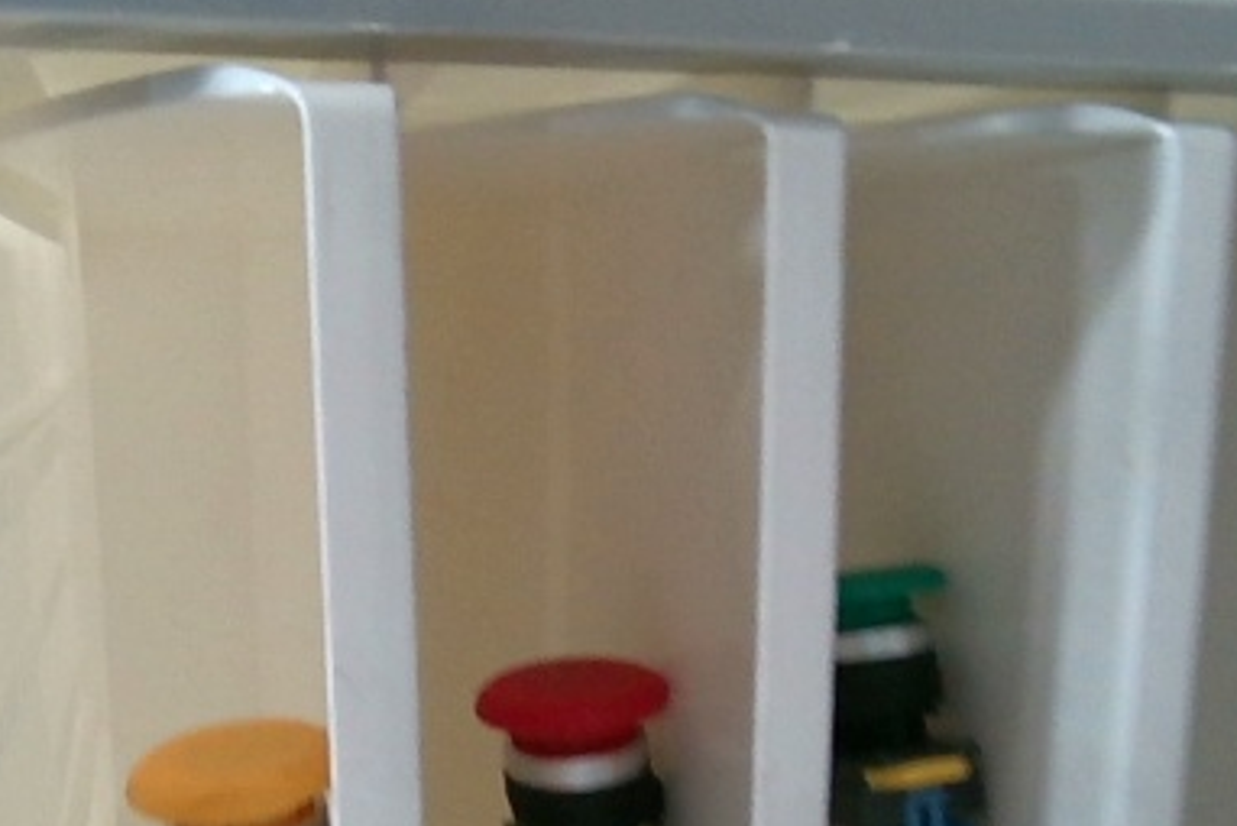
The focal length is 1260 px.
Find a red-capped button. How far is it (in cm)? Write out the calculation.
Location: (561, 707)
Endpoints: (477, 707), (662, 707)
Span in pixels = 662 - 477 = 185 px
True span ≈ 3.6 cm
Distance = focal length × true span / span in pixels = 1260 × 3.6 / 185 = 24.5 cm
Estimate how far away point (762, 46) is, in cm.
17.0
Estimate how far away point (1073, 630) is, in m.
0.232
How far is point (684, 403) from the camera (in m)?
0.220
